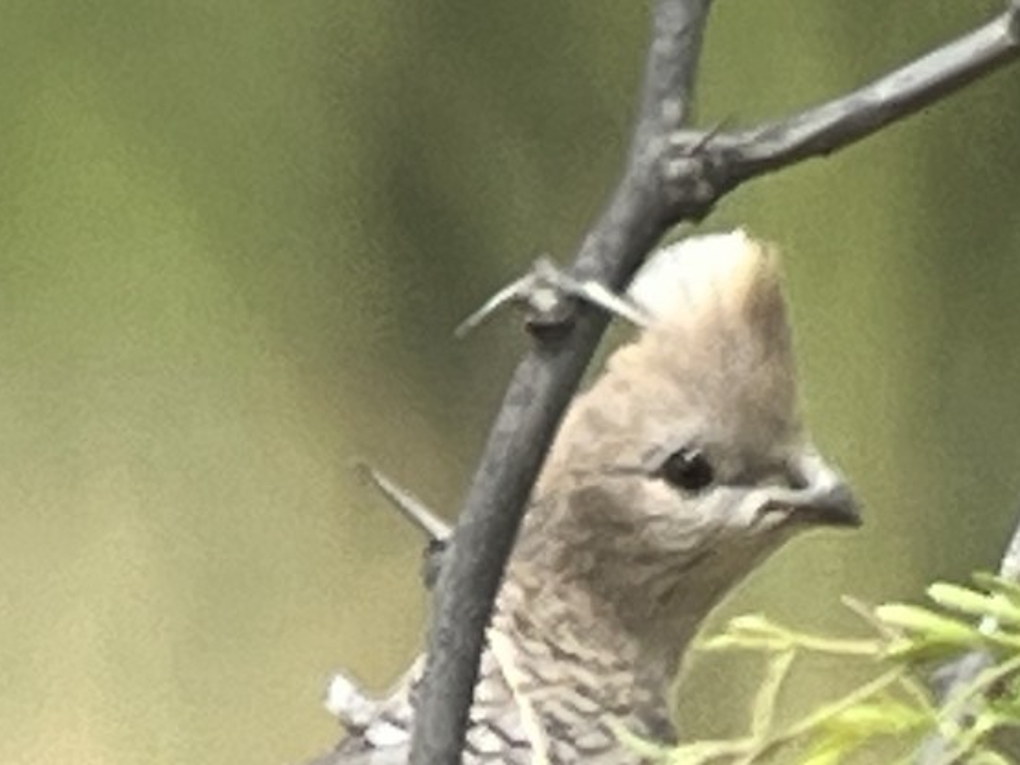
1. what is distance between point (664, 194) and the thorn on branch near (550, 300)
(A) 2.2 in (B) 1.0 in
(B) 1.0 in
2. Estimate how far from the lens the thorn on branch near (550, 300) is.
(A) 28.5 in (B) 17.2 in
(A) 28.5 in
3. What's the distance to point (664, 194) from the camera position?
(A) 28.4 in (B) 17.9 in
(A) 28.4 in
